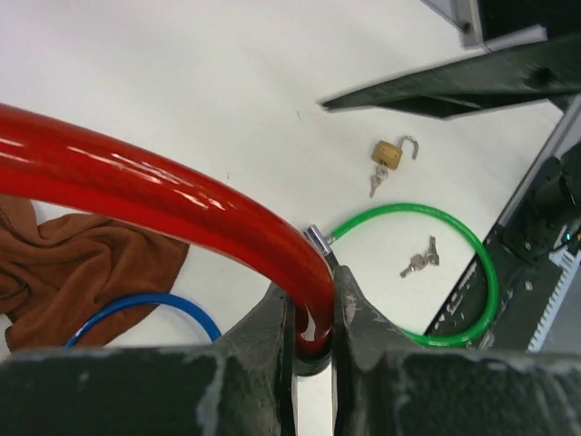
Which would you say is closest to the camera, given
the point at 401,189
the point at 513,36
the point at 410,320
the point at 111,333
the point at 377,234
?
the point at 513,36

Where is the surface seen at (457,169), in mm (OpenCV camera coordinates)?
(248, -72, 561)

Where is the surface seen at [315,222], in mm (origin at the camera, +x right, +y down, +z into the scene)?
(32, 6, 492)

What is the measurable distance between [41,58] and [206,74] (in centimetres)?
20.3

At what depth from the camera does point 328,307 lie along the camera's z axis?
99 millimetres

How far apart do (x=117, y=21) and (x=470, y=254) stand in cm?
58.5

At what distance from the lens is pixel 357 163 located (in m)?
0.536

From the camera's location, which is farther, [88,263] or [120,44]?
[120,44]

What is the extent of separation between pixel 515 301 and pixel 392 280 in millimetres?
171

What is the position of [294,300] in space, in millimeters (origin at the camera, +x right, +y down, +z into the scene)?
(1, 20, 98)

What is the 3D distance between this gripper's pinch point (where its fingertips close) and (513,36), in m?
0.138

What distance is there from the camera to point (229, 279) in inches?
17.68

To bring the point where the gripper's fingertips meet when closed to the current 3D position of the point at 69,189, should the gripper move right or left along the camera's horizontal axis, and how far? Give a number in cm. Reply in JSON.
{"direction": "left", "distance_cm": 4.5}

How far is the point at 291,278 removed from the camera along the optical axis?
3.59 inches

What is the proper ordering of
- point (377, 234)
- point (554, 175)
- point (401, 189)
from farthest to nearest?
1. point (554, 175)
2. point (401, 189)
3. point (377, 234)

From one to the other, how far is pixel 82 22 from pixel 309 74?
31.7cm

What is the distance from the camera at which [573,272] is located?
1.712ft

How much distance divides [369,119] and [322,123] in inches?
2.88

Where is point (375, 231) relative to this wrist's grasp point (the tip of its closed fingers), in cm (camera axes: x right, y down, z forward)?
(10.0, -0.2, 35.2)

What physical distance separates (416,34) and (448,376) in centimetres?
73.8

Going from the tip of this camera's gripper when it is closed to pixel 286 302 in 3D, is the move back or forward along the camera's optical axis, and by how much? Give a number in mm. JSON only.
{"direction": "back", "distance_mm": 48}

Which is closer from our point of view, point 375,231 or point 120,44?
point 375,231

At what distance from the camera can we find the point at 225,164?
0.504m

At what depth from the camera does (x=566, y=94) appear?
0.455 ft

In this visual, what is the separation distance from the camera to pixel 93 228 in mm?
425

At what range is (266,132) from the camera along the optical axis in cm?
53.3

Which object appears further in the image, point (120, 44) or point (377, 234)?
point (120, 44)
